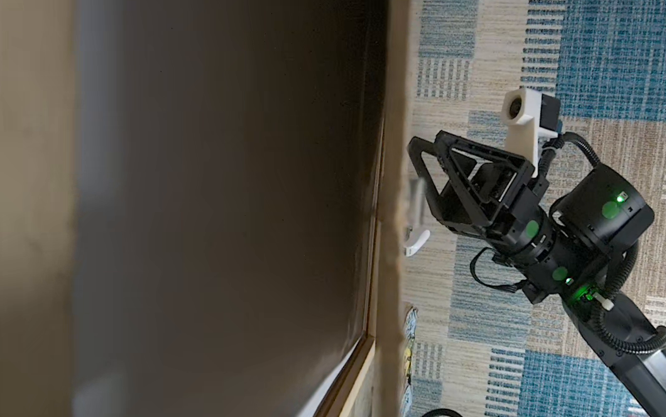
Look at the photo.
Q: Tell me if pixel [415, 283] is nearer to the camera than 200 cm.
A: Yes
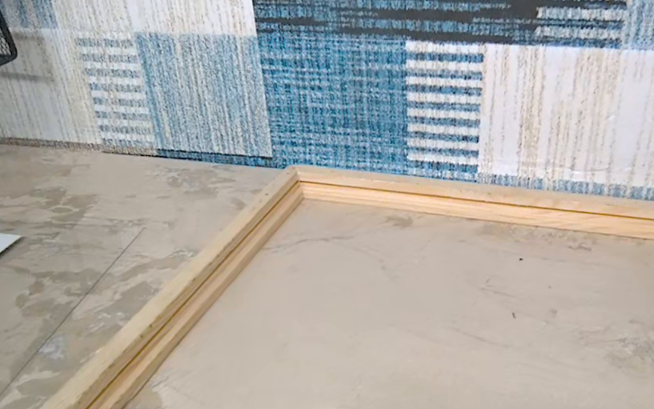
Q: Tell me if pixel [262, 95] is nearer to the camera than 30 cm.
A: No
